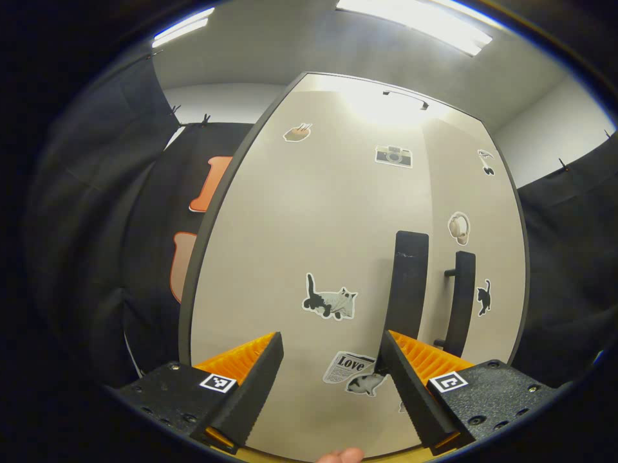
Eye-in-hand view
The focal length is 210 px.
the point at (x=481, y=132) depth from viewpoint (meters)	0.33
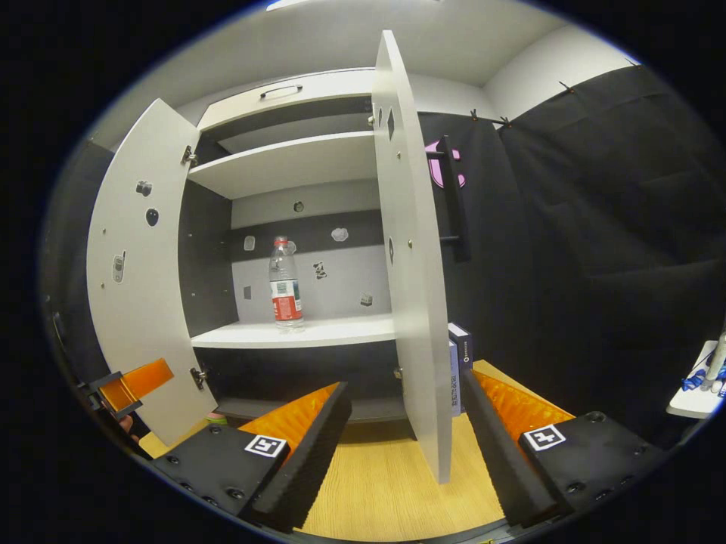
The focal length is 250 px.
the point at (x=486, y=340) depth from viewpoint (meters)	0.92
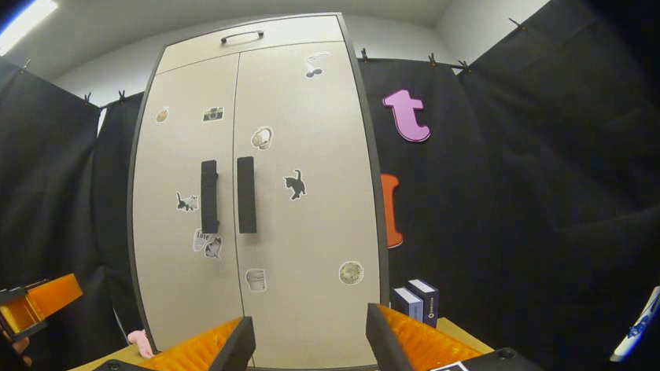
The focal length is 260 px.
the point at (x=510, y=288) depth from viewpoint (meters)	0.78
